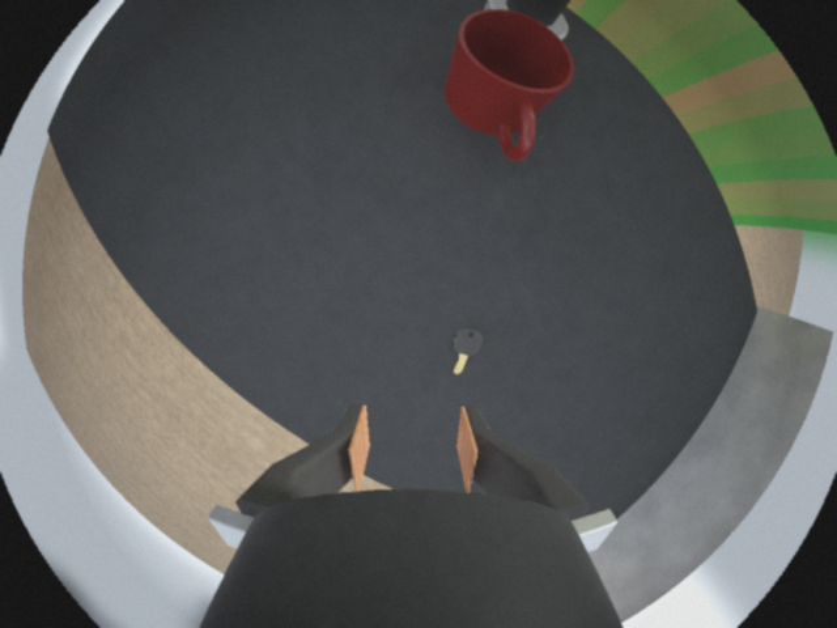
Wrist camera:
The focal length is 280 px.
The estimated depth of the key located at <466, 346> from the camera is 0.23m.
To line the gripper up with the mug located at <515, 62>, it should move 0.09m to the right and 0.25m up.
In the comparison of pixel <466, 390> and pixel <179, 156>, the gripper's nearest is pixel <466, 390>.
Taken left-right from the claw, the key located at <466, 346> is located 0.04m to the right.
